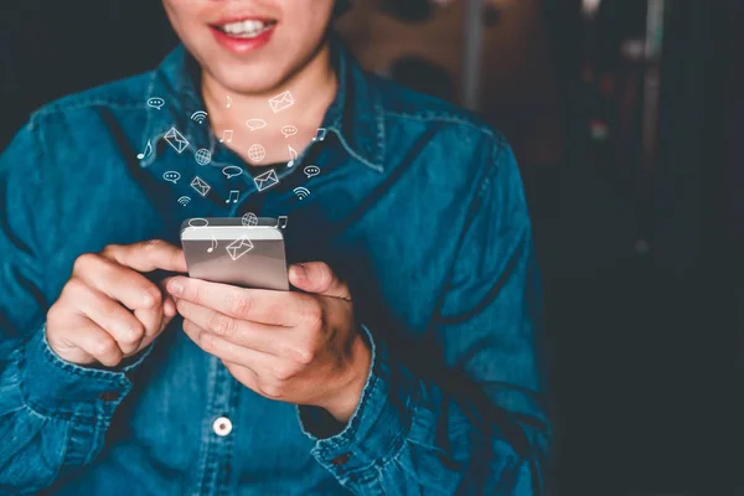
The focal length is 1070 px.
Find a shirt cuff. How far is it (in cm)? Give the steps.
Position in the image: (366, 420)
Edges: (331, 471), (402, 368)
Size in pixels = sqrt((402 - 331)^2 + (471 - 368)^2) = 125 px
True size ≈ 7.9 cm
Depth = focal length * true size / size in pixels = 1070 * 7.9 / 125 = 67.6 cm
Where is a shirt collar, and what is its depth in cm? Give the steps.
Position in the image: (337, 119)
Edges: (146, 97), (382, 114)
Size in pixels = sqrt((382 - 146)^2 + (114 - 97)^2) = 237 px
True size ≈ 17.4 cm
Depth = focal length * true size / size in pixels = 1070 * 17.4 / 237 = 78.6 cm
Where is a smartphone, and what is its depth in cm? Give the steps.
Position in the image: (236, 252)
Edges: (181, 238), (285, 264)
Size in pixels = sqrt((285 - 181)^2 + (264 - 238)^2) = 107 px
True size ≈ 6.0 cm
Depth = focal length * true size / size in pixels = 1070 * 6.0 / 107 = 60.0 cm
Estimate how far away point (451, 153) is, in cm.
82.2
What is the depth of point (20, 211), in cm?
77.5
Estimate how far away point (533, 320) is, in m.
0.788
